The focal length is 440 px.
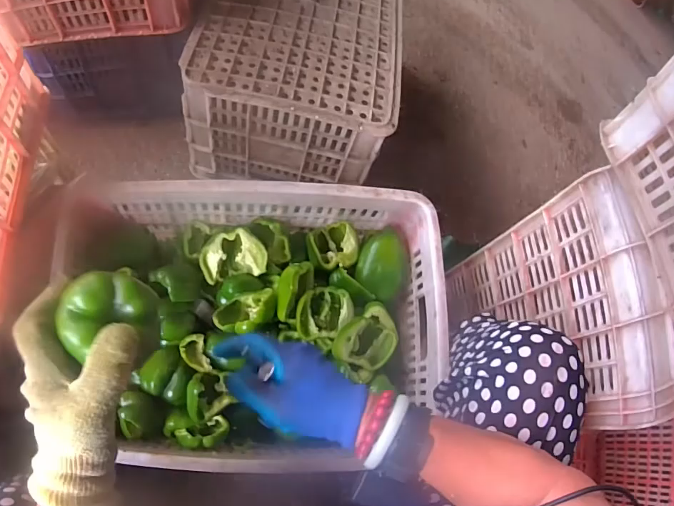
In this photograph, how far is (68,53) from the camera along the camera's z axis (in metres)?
0.630

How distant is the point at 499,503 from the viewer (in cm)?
31.1

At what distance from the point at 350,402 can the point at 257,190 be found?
31.5 cm

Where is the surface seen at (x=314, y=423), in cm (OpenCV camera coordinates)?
(-1.4, 14.2, 35.1)

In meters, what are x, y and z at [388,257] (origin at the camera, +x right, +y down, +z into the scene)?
(0.075, 0.005, 0.632)

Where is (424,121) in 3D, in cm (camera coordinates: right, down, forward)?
(22.8, -31.6, 103.9)

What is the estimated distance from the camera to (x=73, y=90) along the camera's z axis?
0.716m

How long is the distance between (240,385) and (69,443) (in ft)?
0.539

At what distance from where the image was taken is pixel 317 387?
0.362m

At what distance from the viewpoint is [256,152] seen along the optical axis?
29.17 inches

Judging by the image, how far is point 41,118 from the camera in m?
0.441

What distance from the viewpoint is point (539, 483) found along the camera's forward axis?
294 mm

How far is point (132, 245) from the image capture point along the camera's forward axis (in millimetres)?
576

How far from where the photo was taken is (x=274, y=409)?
351mm
